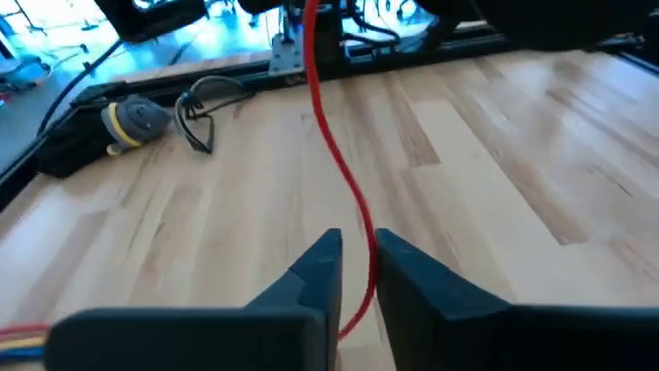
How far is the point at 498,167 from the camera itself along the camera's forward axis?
300 millimetres

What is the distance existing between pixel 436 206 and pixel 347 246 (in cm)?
8.2

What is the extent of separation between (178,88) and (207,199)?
268mm

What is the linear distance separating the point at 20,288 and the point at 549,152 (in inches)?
18.49

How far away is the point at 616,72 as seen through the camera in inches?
15.79

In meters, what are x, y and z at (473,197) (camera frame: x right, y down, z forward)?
(0.117, 0.007, 0.277)

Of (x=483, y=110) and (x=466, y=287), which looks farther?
(x=483, y=110)

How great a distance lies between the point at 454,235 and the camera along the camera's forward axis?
249 millimetres

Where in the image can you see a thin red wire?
[347,174]

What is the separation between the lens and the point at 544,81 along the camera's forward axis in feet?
1.33

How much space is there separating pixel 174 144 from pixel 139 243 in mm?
161

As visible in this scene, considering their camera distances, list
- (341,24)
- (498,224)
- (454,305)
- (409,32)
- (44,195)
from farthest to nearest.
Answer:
(409,32) → (341,24) → (44,195) → (498,224) → (454,305)

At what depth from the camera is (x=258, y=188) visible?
32.4 centimetres

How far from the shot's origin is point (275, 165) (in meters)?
0.35

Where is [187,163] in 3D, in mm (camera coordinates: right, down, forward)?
(-161, -28, 373)

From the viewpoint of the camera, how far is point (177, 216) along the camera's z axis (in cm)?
30.8

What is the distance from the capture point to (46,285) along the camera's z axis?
265 mm

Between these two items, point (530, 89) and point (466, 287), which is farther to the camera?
point (530, 89)
